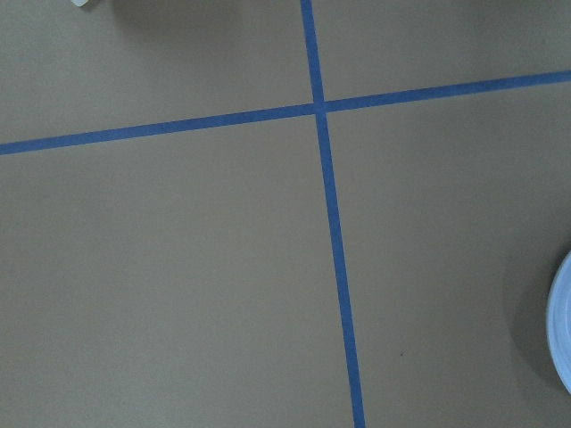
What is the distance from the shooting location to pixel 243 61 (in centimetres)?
36.9

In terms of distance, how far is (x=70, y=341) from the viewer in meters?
0.376

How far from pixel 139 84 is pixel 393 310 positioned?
0.304m

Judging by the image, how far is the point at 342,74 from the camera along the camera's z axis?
0.368 m

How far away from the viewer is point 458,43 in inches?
14.39

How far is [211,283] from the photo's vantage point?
373 mm

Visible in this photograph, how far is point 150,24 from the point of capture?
0.370 m

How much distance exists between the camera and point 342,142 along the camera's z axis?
369mm

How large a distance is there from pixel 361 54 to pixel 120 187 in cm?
24.5

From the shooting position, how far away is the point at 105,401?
376 millimetres

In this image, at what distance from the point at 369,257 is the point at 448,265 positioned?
7.0cm

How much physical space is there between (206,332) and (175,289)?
0.048 meters

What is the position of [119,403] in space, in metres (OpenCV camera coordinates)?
(-0.151, 0.170, 0.376)

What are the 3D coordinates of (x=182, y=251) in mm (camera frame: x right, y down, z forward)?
(-93, 31, 373)

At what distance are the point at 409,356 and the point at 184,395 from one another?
205 millimetres

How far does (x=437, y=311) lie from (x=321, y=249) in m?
0.117

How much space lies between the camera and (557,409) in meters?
0.369

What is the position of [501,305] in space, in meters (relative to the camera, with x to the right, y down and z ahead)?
(0.192, 0.079, 0.369)
